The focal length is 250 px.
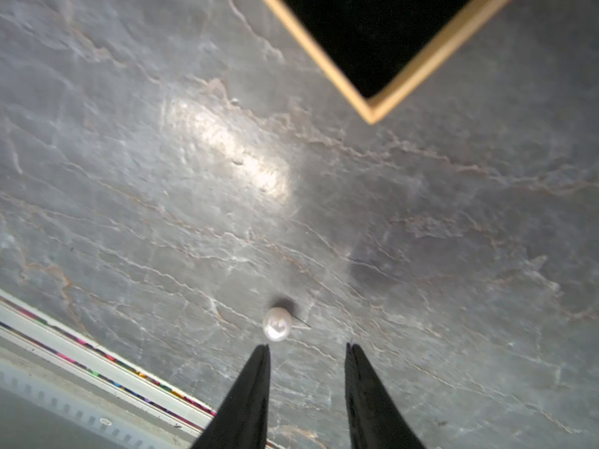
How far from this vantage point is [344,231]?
97 millimetres

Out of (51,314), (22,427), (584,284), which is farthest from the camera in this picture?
(22,427)

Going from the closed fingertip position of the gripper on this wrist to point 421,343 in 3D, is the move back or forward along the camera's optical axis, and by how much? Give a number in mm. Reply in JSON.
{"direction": "forward", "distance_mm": 21}

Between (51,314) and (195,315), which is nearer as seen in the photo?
(195,315)

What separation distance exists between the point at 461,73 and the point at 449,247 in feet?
0.179

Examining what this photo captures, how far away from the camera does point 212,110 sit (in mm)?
84

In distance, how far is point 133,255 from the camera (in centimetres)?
12.2

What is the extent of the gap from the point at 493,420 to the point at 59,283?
245 millimetres

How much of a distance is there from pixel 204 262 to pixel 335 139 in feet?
0.255

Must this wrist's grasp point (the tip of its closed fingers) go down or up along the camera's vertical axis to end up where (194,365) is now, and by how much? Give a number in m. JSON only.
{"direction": "down", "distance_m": 0.032}

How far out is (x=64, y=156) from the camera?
102 mm

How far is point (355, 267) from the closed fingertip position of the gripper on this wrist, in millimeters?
39

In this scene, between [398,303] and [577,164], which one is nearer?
[577,164]

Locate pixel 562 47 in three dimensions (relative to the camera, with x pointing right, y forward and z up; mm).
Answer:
(68, 62, 42)

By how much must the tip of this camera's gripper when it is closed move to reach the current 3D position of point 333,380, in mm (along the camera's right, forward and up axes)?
(16, 45, -32)

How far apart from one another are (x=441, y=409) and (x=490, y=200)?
117mm

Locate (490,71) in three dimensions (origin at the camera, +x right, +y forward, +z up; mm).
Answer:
(52, 67, 39)

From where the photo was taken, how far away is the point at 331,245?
101mm

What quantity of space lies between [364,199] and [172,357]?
0.484ft

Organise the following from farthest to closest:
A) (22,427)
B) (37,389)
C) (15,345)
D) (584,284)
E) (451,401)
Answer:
(22,427)
(37,389)
(15,345)
(451,401)
(584,284)

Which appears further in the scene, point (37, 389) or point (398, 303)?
point (37, 389)

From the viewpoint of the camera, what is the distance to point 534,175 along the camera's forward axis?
77mm

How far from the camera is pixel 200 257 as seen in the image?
116 millimetres

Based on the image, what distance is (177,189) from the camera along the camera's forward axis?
0.332 ft

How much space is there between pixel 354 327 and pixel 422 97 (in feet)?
0.308

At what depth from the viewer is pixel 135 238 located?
117 mm

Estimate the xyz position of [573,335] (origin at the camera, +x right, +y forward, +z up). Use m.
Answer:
(0.113, 0.102, -0.043)
